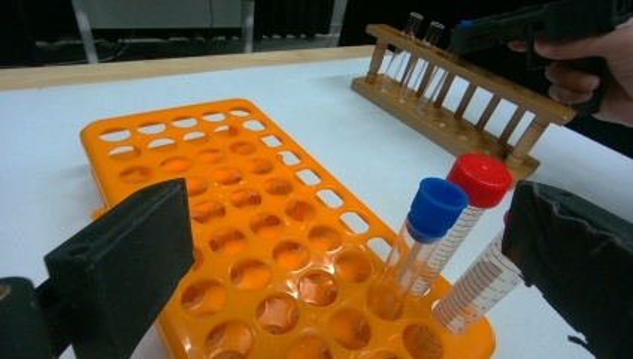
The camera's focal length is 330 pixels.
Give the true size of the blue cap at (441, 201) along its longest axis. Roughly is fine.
2 cm
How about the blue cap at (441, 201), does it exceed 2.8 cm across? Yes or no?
no
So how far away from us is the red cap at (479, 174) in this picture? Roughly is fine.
12 cm
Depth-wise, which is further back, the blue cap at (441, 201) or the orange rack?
the orange rack
